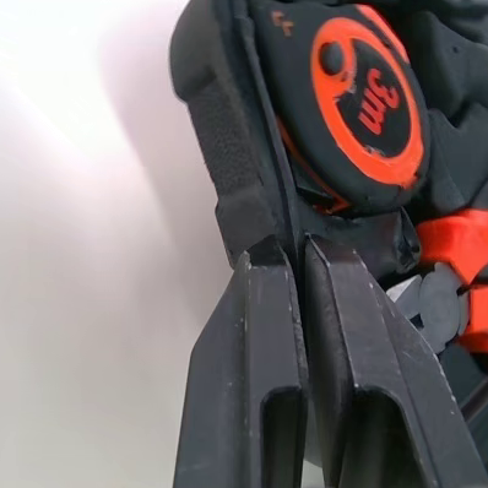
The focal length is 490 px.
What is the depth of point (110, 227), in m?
0.145
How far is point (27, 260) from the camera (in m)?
0.129
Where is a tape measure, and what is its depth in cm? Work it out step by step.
Pixel: (342, 85)
Edges: (318, 4), (381, 211)
Apparent span = √((381 − 318)² + (211 − 4)²) = 216 px
Actual span ≈ 5.1 cm
Distance from the camera = focal length × actual span ÷ apparent span = 490 × 5.1 ÷ 216 = 11.6 cm
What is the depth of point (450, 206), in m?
0.139
